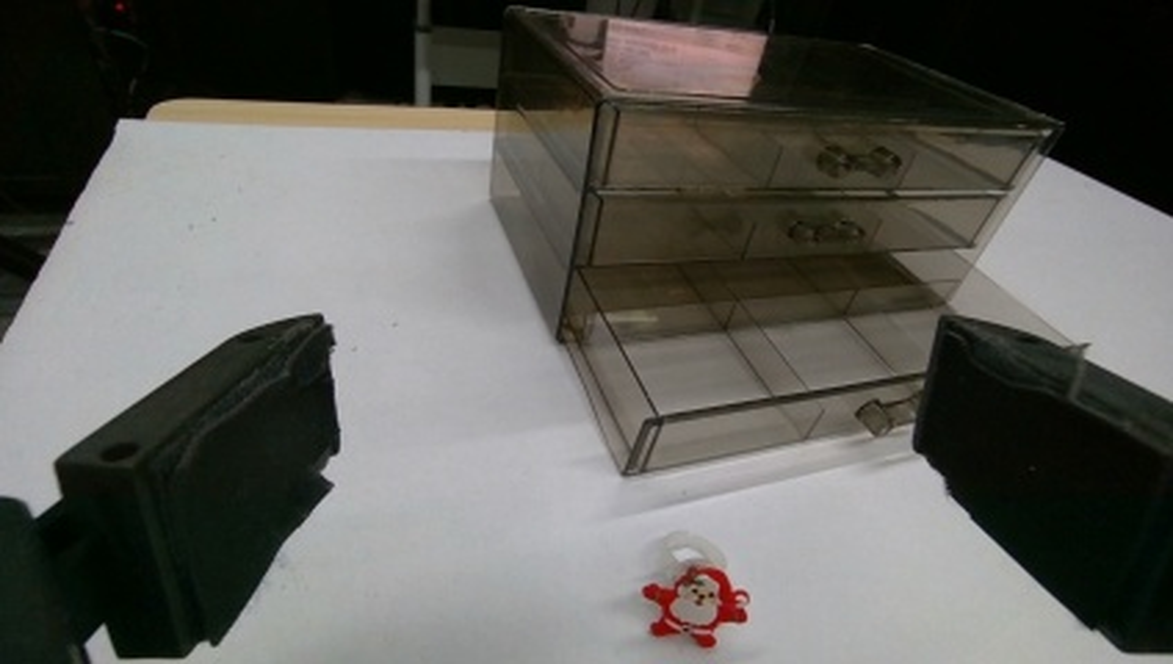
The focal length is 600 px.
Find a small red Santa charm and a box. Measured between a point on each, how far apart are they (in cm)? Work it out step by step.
Small red Santa charm: pixel (701, 601), depth ≈ 16.0 cm
Box: pixel (759, 183), depth ≈ 23.9 cm
Offset in the image plane ≈ 13.7 cm
Depth offset = 23.9 - 16.0 = 7.9 cm
Total distance = √(offset in the image plane² + depth offset²) = √(13.7² + 7.9²) = 15.8 cm
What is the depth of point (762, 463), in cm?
22.4
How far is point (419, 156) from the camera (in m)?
0.376
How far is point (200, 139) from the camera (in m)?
0.347
